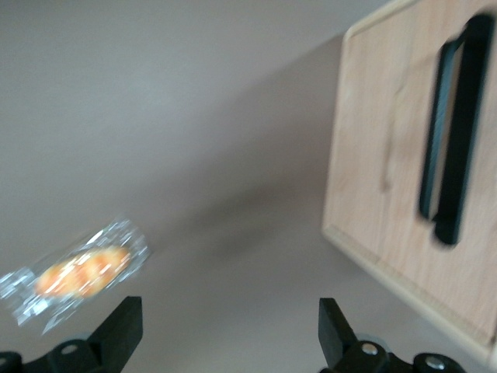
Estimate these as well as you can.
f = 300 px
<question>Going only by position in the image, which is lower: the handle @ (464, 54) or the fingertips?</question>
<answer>The fingertips</answer>
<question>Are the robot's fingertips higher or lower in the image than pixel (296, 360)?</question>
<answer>Higher</answer>
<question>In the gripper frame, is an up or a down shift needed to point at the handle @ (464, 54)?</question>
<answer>Up</answer>
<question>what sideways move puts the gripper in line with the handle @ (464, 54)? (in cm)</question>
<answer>Right by 19.8 cm</answer>
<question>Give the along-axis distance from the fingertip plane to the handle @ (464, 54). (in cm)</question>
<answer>~12.1 cm</answer>
